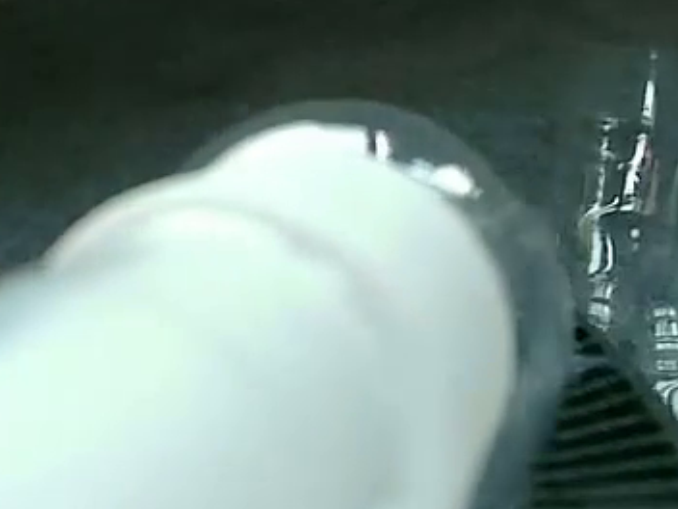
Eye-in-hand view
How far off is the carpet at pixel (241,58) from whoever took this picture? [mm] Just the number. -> 394
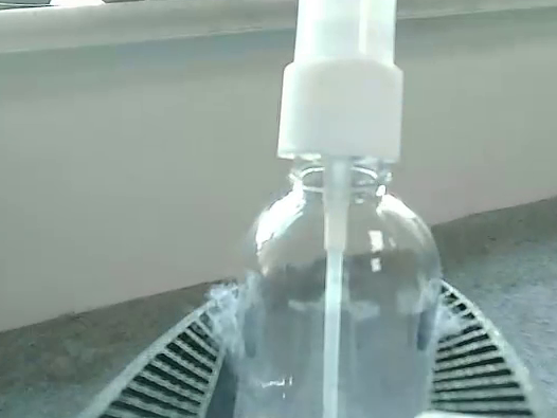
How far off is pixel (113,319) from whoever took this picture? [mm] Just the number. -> 438
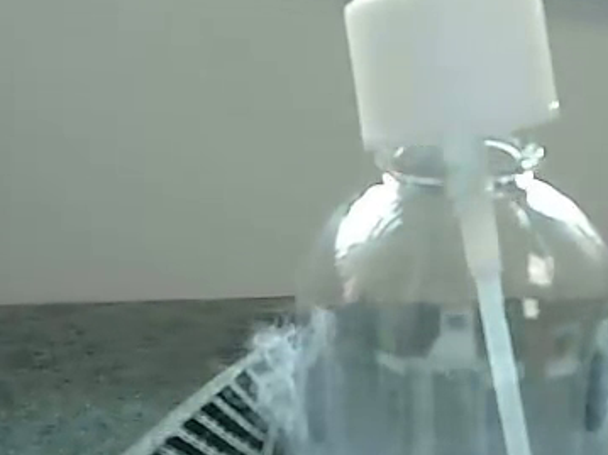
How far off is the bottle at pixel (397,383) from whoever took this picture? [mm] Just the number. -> 105
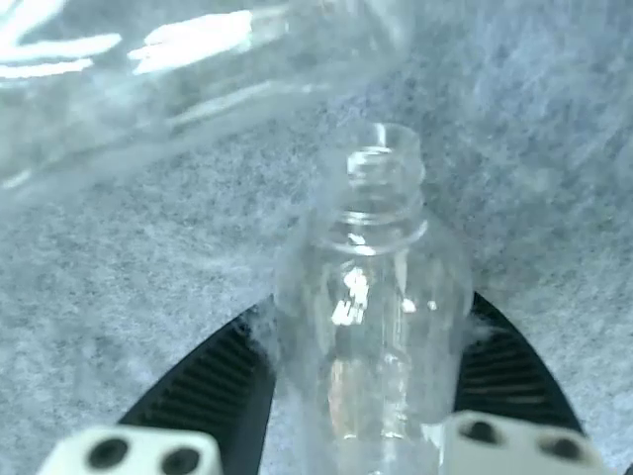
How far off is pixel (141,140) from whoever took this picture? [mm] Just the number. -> 86
